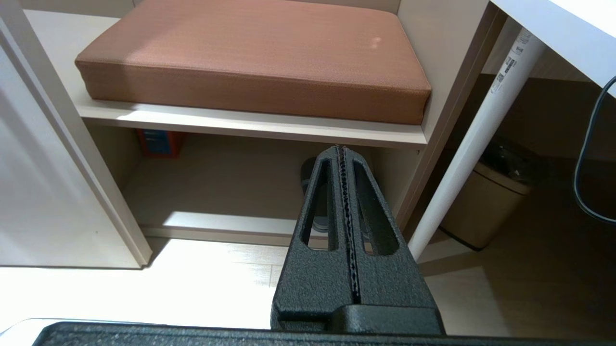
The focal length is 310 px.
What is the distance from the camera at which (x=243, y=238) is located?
889mm

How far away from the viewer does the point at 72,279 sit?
79.5cm

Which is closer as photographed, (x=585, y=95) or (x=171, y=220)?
(x=171, y=220)

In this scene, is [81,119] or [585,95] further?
[585,95]

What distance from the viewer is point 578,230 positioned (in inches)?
40.64

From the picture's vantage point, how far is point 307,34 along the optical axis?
28.11 inches

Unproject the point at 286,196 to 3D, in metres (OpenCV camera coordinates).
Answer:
(-0.070, 0.071, 0.957)

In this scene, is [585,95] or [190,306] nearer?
[190,306]

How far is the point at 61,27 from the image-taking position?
0.85 m

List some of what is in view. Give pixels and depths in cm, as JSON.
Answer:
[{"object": "bench cushion", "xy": [250, 52], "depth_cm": 63.0}]

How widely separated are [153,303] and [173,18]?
0.69 m

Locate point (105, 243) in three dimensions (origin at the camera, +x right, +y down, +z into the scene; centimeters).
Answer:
(-48.5, 16.6, 73.5)

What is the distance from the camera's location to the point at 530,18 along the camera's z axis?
1.117 feet

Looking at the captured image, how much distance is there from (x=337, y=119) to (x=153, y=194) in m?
0.62

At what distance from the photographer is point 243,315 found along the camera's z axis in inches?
30.58

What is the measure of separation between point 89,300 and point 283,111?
26.56 inches

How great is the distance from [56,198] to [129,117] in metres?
0.22

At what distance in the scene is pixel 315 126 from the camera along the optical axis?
627mm
